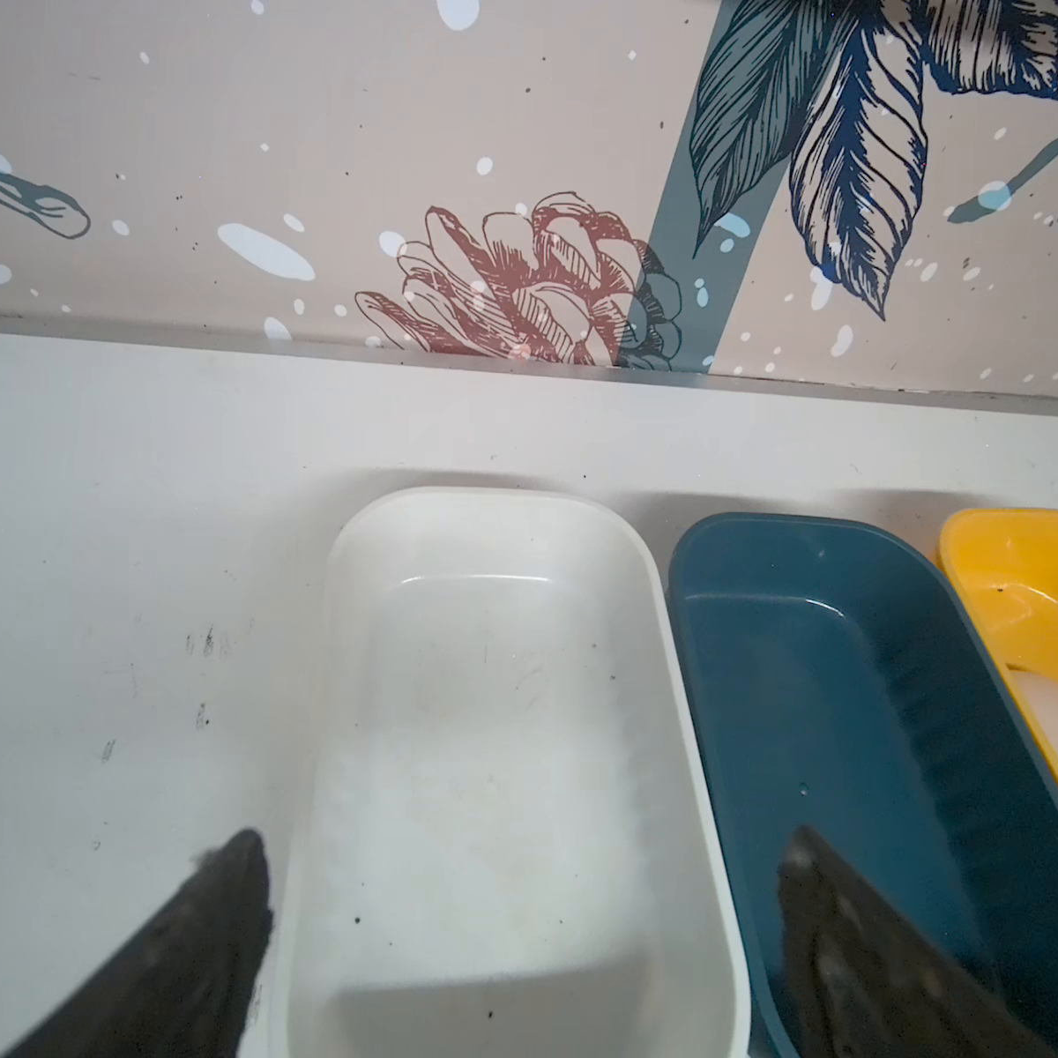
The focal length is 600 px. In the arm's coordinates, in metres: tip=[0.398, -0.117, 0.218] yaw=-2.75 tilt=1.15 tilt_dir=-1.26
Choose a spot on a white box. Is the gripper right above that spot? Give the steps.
White box: pixel (484, 514)
Where the gripper would land: (438, 961)
Offset right in the picture ≈ 0.006 m
Offset up in the picture ≈ 0.185 m
Picture right, in the arm's axes = (cos(yaw), sin(yaw)) = (cos(-2.75), sin(-2.75)) = (-0.924, -0.382)
Picture up, in the arm's axes = (-sin(yaw), cos(yaw)) = (0.382, -0.924)
Move = offset right * picture right + offset up * picture up = 0.006 * (-0.924, -0.382) + 0.185 * (0.382, -0.924) = (0.065, -0.173) m
Target = tip + move = (0.398, -0.117) + (0.065, -0.173) = (0.463, -0.290) m
Distance to move = sqrt(0.065^2 + (-0.173)^2) = 0.185 m
Lined up (within 0.02 m)? 0.185 >= 0.02, so no
